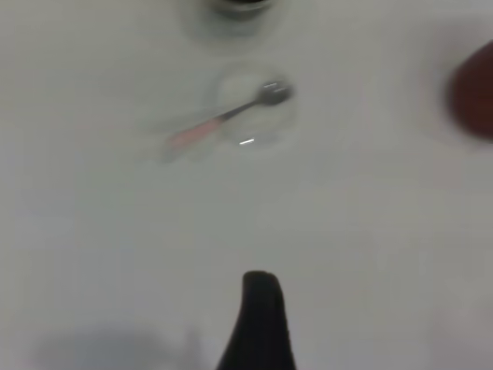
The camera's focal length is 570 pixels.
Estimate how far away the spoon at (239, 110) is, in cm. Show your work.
Physical size ≈ 13.5 cm
Edges: (169, 145), (290, 85)
Size in pixels = √((290 − 169)² + (145 − 85)²) = 135 px
Distance from the camera = focal length × physical size ÷ size in pixels = 570 × 13.5 ÷ 135 = 57.0 cm
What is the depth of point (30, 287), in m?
0.497
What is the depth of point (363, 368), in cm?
50.2
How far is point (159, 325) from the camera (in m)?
0.497
